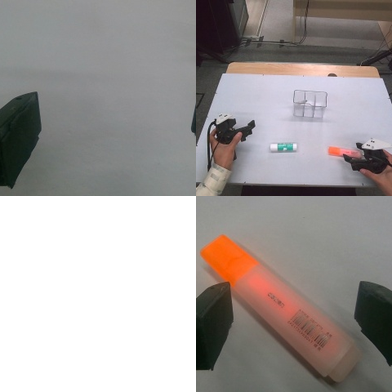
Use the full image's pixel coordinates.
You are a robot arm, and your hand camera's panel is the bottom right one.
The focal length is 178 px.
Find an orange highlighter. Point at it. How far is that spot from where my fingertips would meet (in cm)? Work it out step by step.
Where the fingertips would meet: at (295, 307), depth ≈ 11.2 cm
Orange highlighter: at (278, 308), depth ≈ 10.3 cm
Ahead = object depth - fingertip depth = 10.3 - 11.2 = -0.9 cm
Right of the fingertips ≈ -1.0 cm
Down from the fingertips ≈ 0.0 cm
Straight-line distance = √(ahead² + right² + down²) = √((-0.9)² + (-1.0)² + 0.0²) = 1.3 cm
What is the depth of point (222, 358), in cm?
10.8
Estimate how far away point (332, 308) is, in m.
0.117
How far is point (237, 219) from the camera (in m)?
0.158
